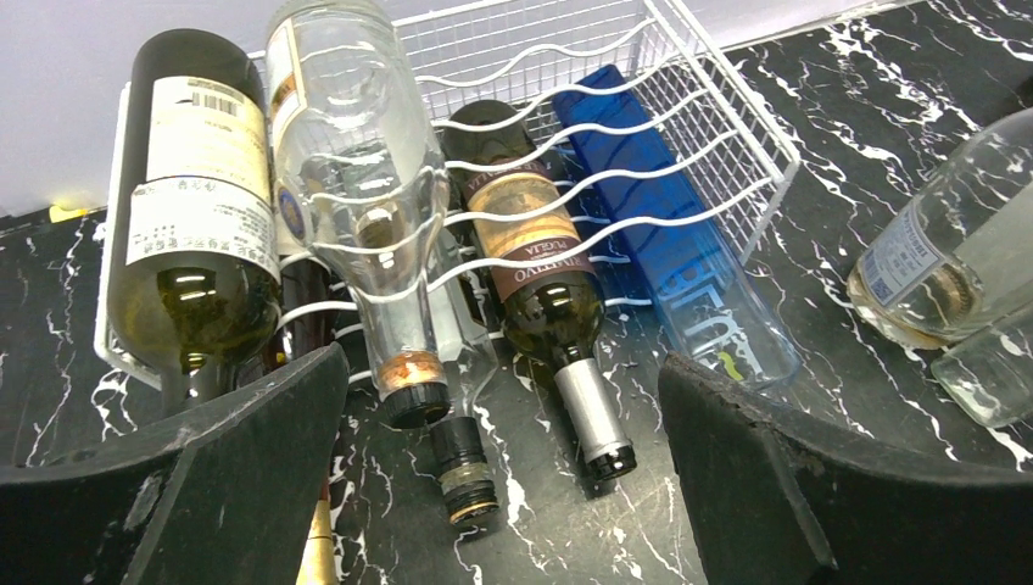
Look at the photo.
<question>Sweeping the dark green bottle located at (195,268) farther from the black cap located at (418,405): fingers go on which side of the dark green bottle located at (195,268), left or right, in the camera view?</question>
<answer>right</answer>
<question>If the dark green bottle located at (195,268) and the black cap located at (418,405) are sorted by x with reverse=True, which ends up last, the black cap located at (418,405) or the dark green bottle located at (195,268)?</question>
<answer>the dark green bottle</answer>
